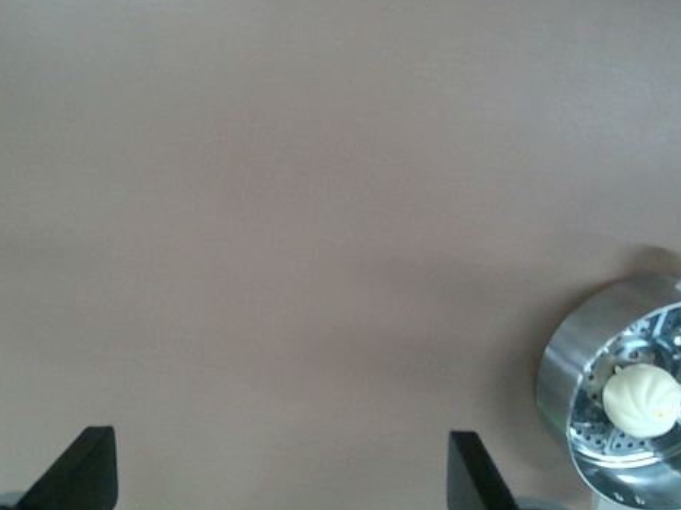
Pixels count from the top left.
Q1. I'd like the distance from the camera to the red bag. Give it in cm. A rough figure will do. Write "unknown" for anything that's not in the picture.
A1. unknown

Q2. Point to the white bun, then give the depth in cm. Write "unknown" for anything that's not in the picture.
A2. (645, 401), 60 cm

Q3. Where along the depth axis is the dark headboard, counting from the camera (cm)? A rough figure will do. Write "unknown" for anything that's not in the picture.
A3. unknown

